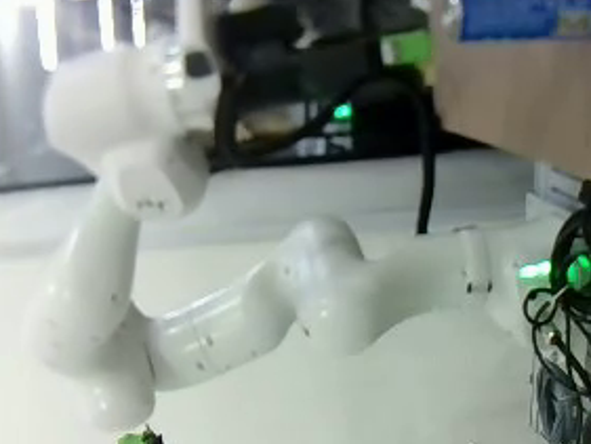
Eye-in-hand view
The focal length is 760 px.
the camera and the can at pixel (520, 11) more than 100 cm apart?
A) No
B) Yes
A)
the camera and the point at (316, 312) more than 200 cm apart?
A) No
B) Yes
A)
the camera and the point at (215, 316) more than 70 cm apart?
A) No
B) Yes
B)
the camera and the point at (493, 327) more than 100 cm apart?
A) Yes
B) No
A)
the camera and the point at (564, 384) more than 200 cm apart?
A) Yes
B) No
B)
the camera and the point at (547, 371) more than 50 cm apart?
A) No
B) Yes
B)
